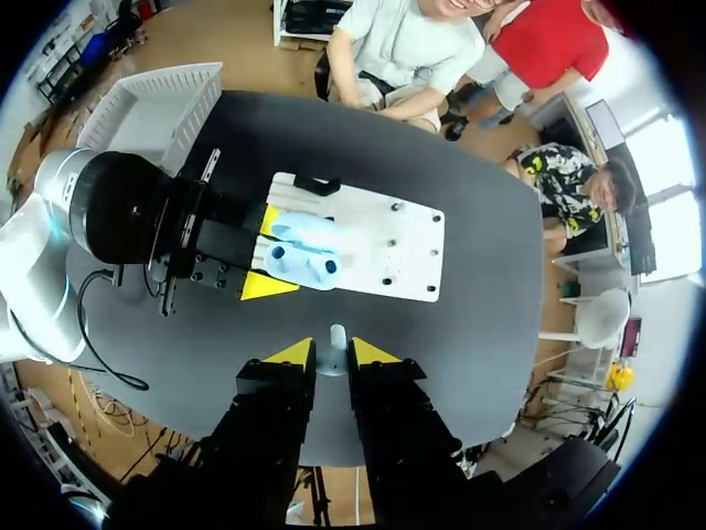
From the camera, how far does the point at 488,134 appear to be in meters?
1.417

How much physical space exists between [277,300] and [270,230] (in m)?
0.202

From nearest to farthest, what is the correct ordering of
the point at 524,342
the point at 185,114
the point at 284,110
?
the point at 185,114, the point at 284,110, the point at 524,342

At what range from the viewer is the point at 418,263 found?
0.364 m

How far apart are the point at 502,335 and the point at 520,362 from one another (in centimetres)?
12.1

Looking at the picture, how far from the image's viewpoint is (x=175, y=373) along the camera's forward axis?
276 millimetres

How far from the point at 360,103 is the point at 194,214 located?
0.633m

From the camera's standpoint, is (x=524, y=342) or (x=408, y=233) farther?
(x=524, y=342)

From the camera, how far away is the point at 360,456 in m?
0.308

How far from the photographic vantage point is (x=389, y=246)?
358 mm

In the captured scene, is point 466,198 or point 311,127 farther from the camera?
point 466,198

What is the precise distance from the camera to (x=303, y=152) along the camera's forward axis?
14.35 inches

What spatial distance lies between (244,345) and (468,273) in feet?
1.310

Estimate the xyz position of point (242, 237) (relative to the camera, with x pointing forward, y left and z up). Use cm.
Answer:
(14.6, 6.5, 1.3)

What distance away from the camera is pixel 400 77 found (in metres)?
0.664

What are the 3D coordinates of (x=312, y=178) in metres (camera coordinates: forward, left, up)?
(0.360, 0.045, 0.128)

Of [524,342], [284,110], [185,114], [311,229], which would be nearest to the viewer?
[311,229]

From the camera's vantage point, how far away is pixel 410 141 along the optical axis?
40.7cm

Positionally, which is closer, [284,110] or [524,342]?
[284,110]

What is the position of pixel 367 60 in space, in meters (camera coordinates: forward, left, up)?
(0.626, -0.100, 0.727)

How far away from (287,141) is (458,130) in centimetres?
146.8

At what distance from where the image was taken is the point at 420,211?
37.9 centimetres

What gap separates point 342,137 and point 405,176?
133mm
